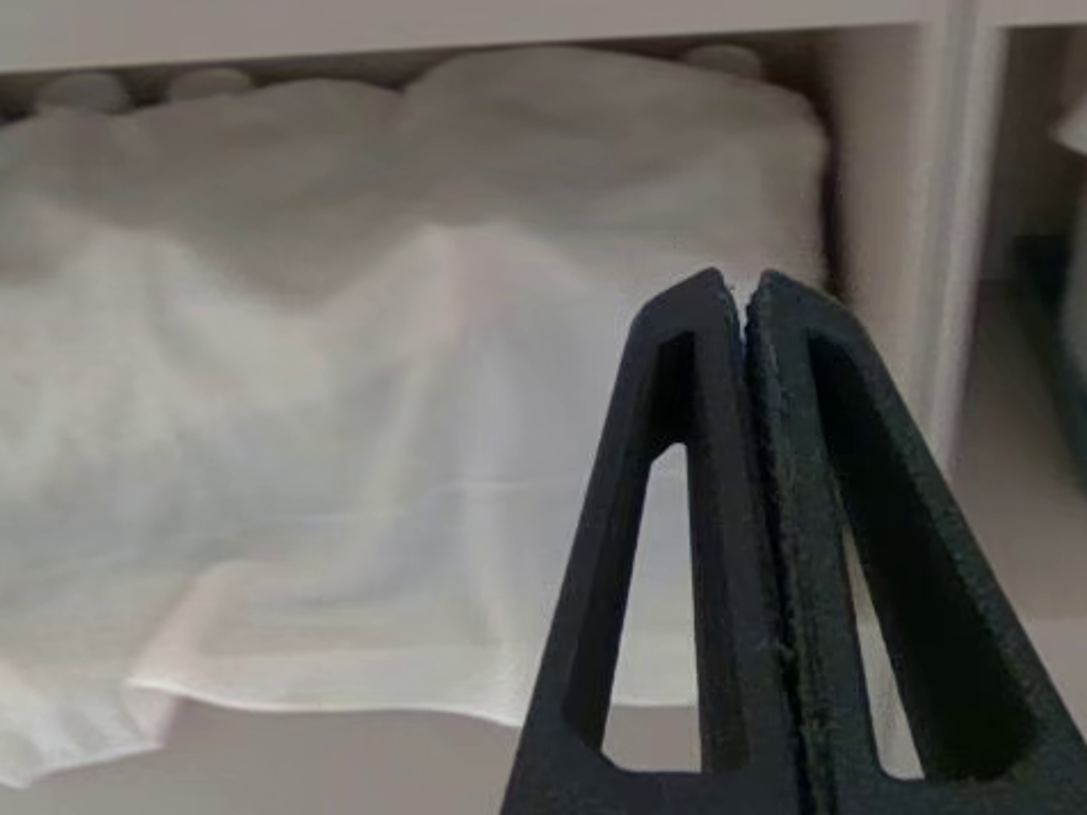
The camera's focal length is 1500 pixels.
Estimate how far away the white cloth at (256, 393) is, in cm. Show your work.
Actual span: about 37.7 cm
Edge pixels: (221, 97), (294, 709)
Span in the image = sqrt((294 - 221)^2 + (709 - 97)^2) = 616 px
Depth = focal length * actual span / span in the image = 1500 * 37.7 / 616 = 91.8 cm
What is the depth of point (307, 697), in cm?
87.7
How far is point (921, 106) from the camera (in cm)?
66.6
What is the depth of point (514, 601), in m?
0.864
